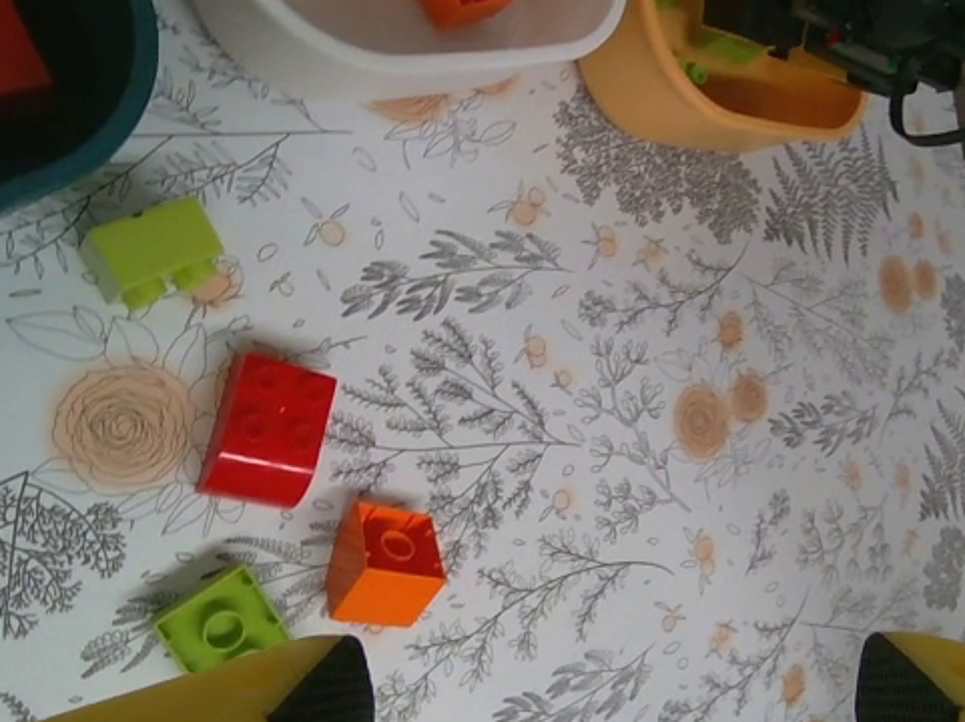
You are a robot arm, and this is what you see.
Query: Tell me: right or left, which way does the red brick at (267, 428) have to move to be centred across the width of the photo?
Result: right
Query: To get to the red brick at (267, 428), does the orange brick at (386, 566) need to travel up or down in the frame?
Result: up
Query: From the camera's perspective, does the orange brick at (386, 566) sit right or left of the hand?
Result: left
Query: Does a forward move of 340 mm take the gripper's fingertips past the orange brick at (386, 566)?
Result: Yes.
